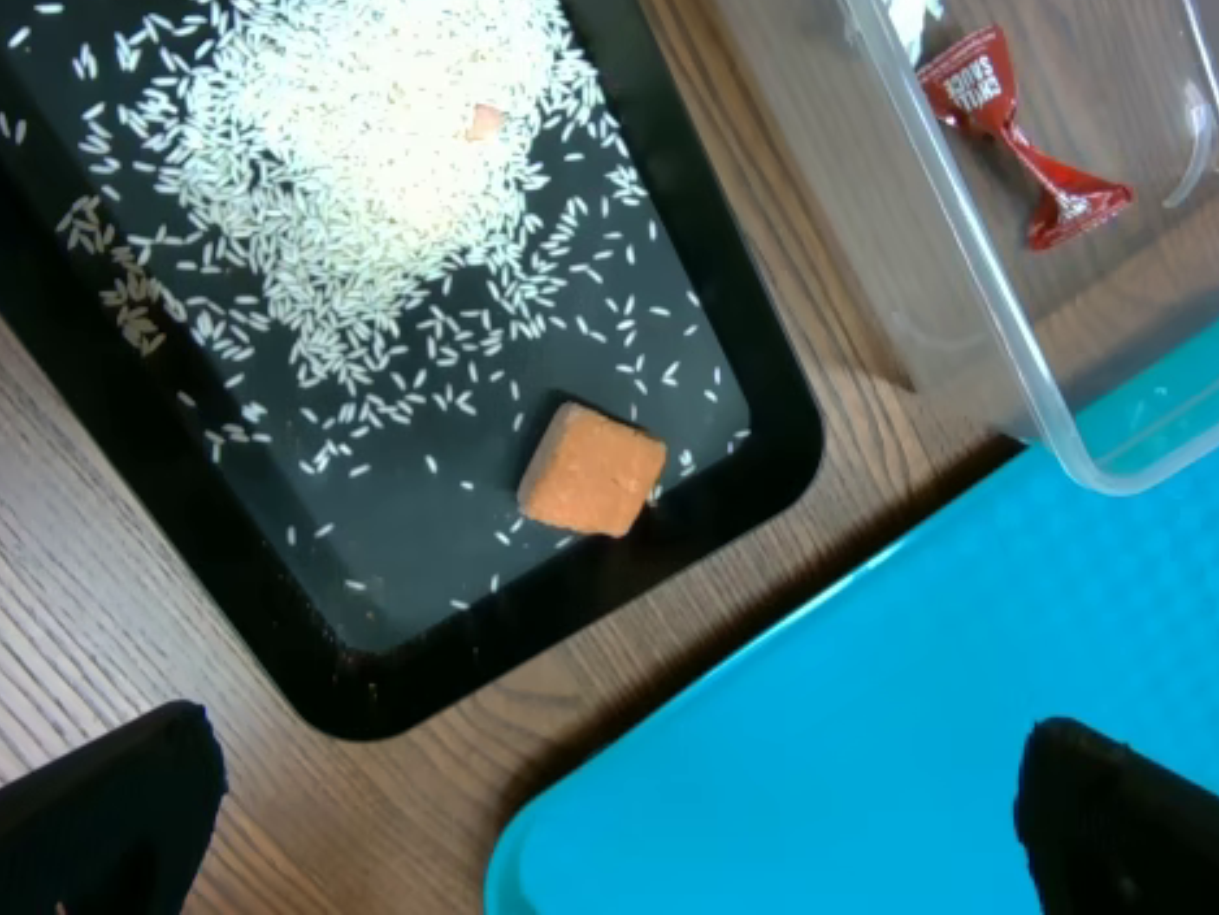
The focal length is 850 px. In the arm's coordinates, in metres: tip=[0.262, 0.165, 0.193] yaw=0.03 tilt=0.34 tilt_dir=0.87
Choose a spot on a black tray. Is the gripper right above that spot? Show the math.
Black tray: pixel (354, 630)
Spot straight below the gripper: (484, 431)
Gap right in the image: about -0.046 m
Gap up in the image: about -0.069 m
Image right, in the arm's axes = (cos(yaw), sin(yaw)) = (cos(0.03), sin(0.03)) = (1.000, 0.030)
Image up, in the arm's axes = (-sin(yaw), cos(yaw)) = (-0.030, 1.000)
Move = gap right * image right + gap up * image up = -0.046 * (1.000, 0.030) + (-0.069) * (-0.030, 1.000) = (-0.044, -0.070) m
Goal = tip + move = (0.262, 0.165) + (-0.044, -0.070) = (0.218, 0.095) m
Distance to move = sqrt((-0.044)^2 + (-0.070)^2) = 0.083 m
Lined up (within 0.02 m)? 0.083 >= 0.02, so no
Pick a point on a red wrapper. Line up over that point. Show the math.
Red wrapper: pixel (968, 81)
Spot straight below the gripper: (484, 431)
Gap right in the image: about 0.159 m
Gap up in the image: about 0.116 m
Image right, in the arm's axes = (cos(yaw), sin(yaw)) = (cos(0.03), sin(0.03)) = (1.000, 0.030)
Image up, in the arm's axes = (-sin(yaw), cos(yaw)) = (-0.030, 1.000)
Move = gap right * image right + gap up * image up = 0.159 * (1.000, 0.030) + 0.116 * (-0.030, 1.000) = (0.156, 0.121) m
Goal = tip + move = (0.262, 0.165) + (0.156, 0.121) = (0.418, 0.286) m
Distance to move = sqrt(0.156^2 + 0.121^2) = 0.197 m
Already lined up (within 0.02 m)? 0.197 >= 0.02, so no
